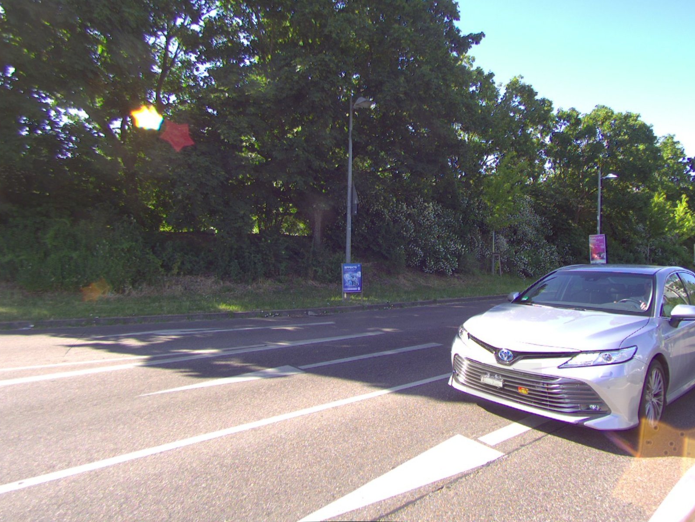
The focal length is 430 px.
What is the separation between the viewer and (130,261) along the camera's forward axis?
41.3 ft

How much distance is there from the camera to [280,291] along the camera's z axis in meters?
14.2

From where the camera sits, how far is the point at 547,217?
95.0ft

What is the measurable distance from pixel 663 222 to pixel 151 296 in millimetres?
38719

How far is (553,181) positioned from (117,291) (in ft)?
107

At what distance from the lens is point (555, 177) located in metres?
34.3

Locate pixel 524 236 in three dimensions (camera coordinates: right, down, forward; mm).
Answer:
(10959, -1458, 26330)

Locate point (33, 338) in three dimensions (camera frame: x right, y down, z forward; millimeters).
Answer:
(-5654, 1336, 7907)

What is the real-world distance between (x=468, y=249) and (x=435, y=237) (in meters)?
4.24

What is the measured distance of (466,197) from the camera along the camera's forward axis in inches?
982

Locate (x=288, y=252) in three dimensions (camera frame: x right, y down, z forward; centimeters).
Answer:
(-219, -29, 1621)

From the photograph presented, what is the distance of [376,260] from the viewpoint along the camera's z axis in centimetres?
1947

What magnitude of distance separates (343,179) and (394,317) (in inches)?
238

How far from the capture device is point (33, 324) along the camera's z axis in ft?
30.0

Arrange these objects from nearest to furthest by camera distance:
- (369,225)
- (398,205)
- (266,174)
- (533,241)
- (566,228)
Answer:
(266,174), (369,225), (398,205), (533,241), (566,228)

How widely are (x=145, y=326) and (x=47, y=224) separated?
7.44 metres

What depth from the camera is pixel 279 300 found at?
12.5m

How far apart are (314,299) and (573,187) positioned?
2789 cm

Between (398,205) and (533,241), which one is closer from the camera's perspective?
(398,205)

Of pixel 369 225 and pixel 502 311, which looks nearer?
pixel 502 311

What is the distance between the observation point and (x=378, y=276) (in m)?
17.9

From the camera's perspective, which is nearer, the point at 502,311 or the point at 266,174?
the point at 502,311

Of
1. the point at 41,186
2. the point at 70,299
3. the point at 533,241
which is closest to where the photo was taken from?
the point at 70,299
